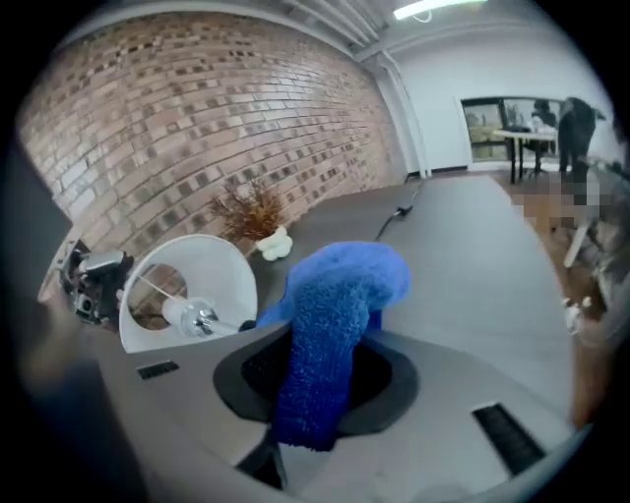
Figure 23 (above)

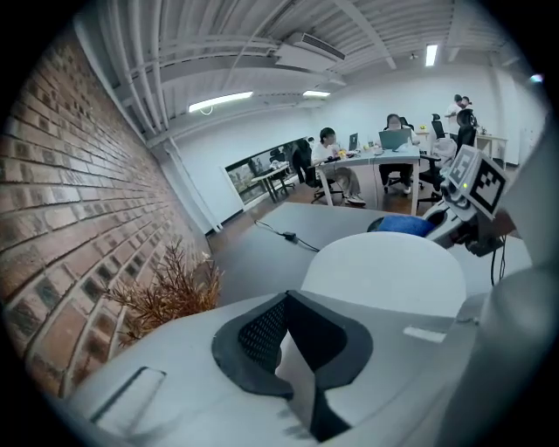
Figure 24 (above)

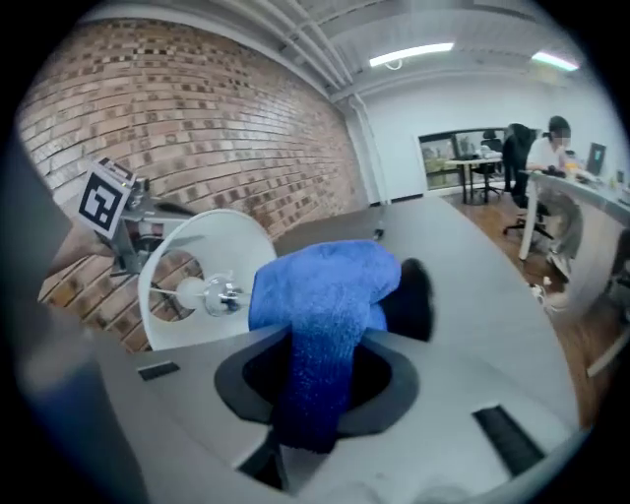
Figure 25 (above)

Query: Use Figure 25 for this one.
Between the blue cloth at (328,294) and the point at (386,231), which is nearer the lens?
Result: It's the blue cloth at (328,294).
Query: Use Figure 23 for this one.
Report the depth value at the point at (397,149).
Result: I'd say 219.5cm.
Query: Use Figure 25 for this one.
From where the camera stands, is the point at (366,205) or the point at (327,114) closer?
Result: I'd say the point at (327,114).
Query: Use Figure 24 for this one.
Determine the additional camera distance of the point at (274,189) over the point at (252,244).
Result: The point at (274,189) is 296.8cm farther back.
